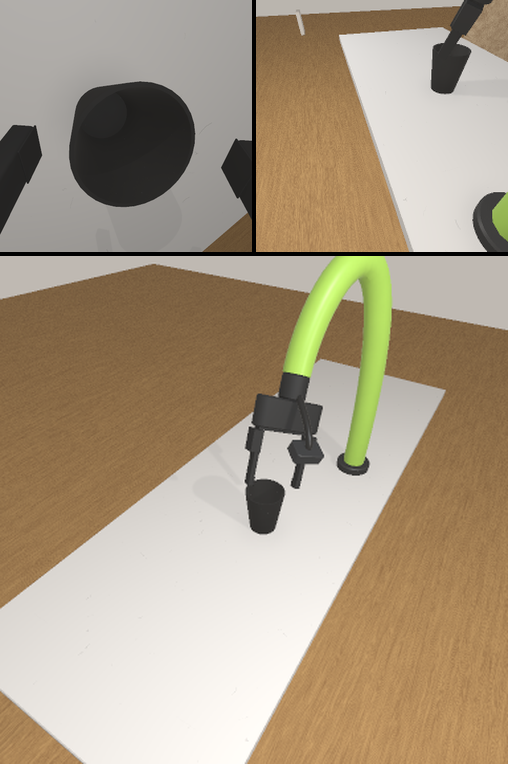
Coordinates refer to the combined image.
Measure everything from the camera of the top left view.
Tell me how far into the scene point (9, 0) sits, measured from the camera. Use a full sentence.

Point (9, 0) appears at a camera distance of 171 mm.

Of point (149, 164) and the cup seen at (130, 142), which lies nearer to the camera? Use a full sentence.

Of the cup seen at (130, 142) and point (149, 164), the one nearer the lens is point (149, 164).

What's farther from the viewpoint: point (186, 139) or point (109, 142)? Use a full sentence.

In this photo, of point (186, 139) and point (109, 142), the more distant one is point (109, 142).

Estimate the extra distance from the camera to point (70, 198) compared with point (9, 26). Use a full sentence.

The distance from the camera to point (70, 198) exceeds that to point (9, 26) by 68 mm.

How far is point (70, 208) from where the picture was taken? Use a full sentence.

The distance between the lens and point (70, 208) is 248 mm.

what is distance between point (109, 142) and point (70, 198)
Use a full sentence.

Measured point to point, point (109, 142) and point (70, 198) are 88 mm apart.

